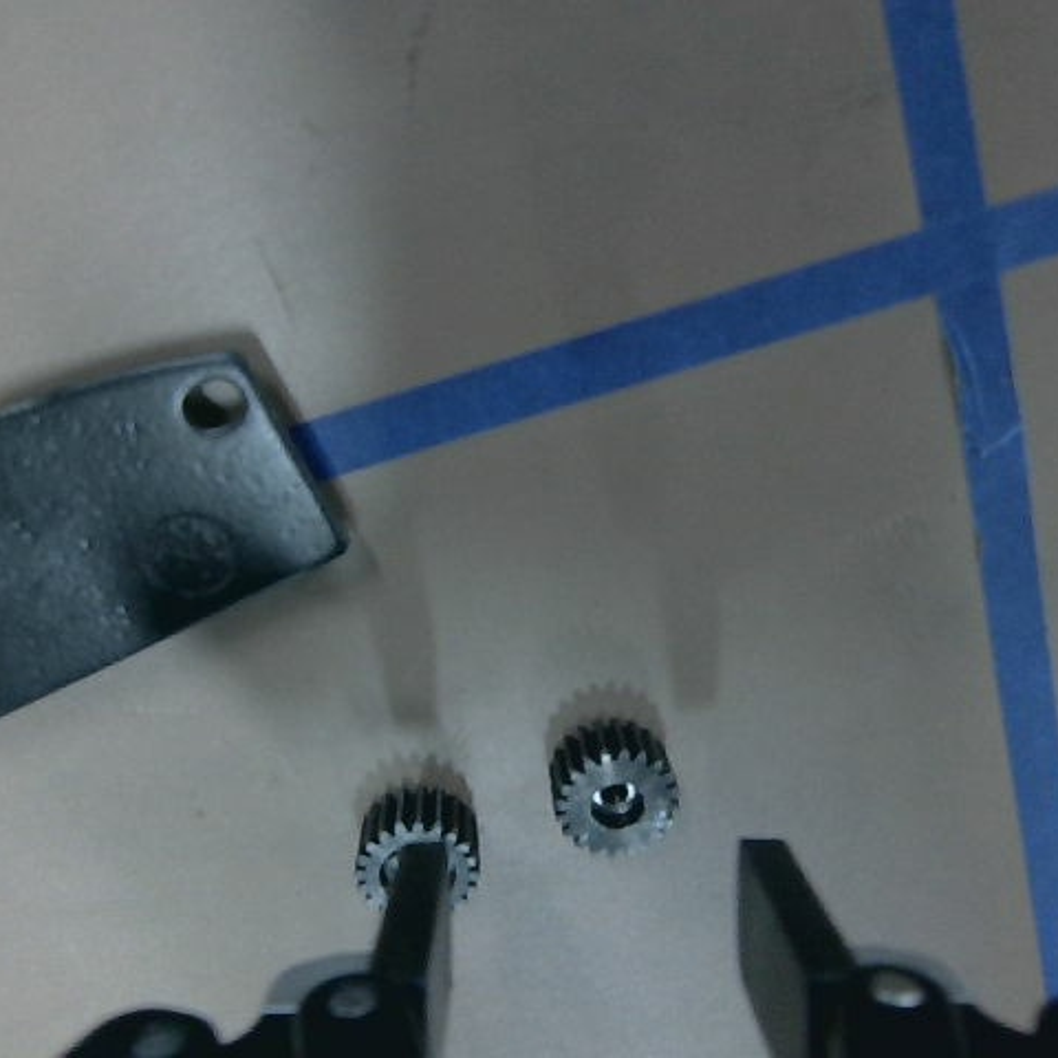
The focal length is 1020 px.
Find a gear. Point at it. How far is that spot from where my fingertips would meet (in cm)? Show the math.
Where the fingertips would meet: at (591, 898), depth ≈ 16.0 cm
Gear: at (611, 776), depth ≈ 17.8 cm
Ahead = object depth - fingertip depth = 17.8 - 16.0 = 1.8 cm
Right of the fingertips ≈ 0.5 cm
Down from the fingertips ≈ -1.5 cm
Total distance = sqrt(ahead^2 + right^2 + down^2) = sqrt(1.8^2 + 0.5^2 + (-1.5)^2) = 2.4 cm
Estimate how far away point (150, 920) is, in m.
0.191
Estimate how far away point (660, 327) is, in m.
0.159
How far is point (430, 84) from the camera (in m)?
0.146
